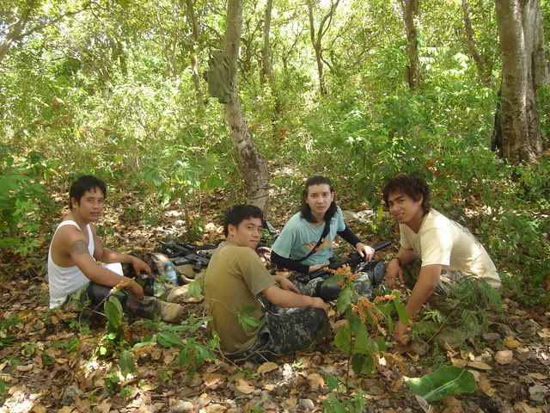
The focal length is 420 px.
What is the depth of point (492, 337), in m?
3.291
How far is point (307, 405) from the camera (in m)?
2.653
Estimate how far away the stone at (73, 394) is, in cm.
285.3
